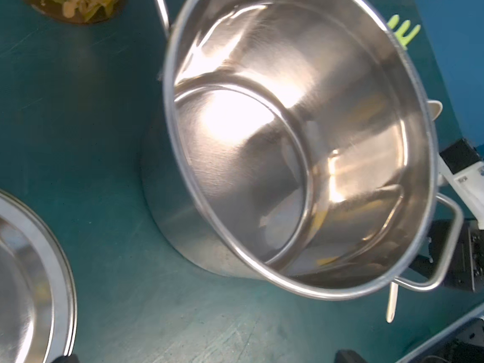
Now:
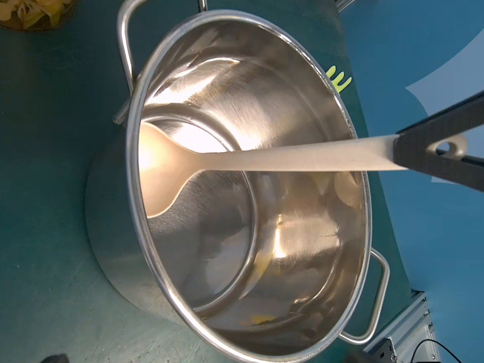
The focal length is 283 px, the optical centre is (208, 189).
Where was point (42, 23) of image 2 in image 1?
[99, 15]
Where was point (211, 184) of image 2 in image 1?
[258, 147]
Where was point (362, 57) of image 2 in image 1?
[433, 1]
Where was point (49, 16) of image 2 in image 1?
[104, 6]
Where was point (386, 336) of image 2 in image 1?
[478, 315]
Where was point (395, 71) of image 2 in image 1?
[480, 12]
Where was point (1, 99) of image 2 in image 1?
[70, 84]
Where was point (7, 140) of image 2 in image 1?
[77, 118]
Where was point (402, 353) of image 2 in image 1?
out of view
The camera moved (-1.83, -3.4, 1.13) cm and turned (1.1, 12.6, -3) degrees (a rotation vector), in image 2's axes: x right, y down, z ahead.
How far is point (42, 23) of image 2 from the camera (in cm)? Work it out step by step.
Match in image 1: (99, 15)
Lens distortion: small, but non-square pixels can throw off triangulation
Depth ≈ 28.4 cm
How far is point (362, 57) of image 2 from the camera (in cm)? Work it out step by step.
Match in image 1: (433, 1)
Lens distortion: small, but non-square pixels can throw off triangulation
Depth ≈ 69.0 cm
